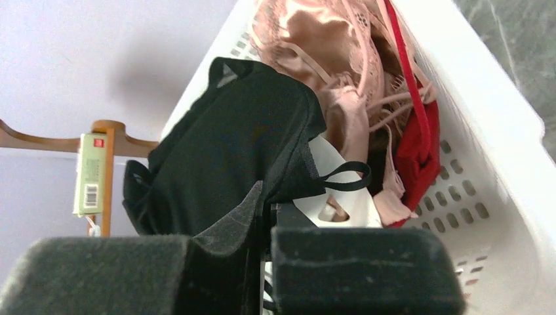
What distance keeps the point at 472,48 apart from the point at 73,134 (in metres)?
0.738

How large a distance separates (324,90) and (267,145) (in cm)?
4.9

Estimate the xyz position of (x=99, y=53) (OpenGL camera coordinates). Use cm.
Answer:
(-30.7, 17.1, -47.0)

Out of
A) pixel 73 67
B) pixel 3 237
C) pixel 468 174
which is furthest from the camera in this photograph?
pixel 3 237

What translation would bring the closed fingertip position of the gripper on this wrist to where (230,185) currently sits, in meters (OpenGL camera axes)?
(-0.031, -0.001, -0.047)

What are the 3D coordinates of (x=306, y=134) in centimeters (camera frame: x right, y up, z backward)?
(1.2, 1.1, -14.2)

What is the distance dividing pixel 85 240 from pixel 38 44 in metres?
0.562

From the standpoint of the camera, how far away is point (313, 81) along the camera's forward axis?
0.751 feet

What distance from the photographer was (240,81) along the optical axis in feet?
0.700

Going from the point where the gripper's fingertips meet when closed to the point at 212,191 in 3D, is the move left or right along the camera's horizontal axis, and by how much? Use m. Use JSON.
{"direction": "left", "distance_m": 0.046}

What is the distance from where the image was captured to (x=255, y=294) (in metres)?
0.070

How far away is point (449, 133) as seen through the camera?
0.653 feet

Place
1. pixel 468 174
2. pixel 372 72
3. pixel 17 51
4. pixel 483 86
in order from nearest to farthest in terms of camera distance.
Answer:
pixel 483 86, pixel 372 72, pixel 468 174, pixel 17 51

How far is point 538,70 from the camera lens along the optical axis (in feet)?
0.551

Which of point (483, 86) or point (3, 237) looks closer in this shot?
point (483, 86)

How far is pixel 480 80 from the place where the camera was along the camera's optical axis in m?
0.099

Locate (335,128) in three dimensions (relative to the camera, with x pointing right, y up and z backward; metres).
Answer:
(0.029, 0.016, -0.161)

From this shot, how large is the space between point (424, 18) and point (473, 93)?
0.039 meters

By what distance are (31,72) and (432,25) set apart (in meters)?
0.602

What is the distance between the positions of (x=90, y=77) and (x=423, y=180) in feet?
1.886

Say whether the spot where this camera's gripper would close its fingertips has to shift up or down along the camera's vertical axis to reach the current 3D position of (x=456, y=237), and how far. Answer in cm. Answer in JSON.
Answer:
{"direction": "down", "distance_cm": 3.7}

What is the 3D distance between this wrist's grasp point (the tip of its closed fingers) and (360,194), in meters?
0.049

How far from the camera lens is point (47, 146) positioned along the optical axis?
17.08 inches

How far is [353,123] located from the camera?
0.497 feet

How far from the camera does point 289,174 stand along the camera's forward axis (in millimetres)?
133

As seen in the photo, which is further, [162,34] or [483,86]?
[162,34]

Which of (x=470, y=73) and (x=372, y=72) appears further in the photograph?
(x=372, y=72)
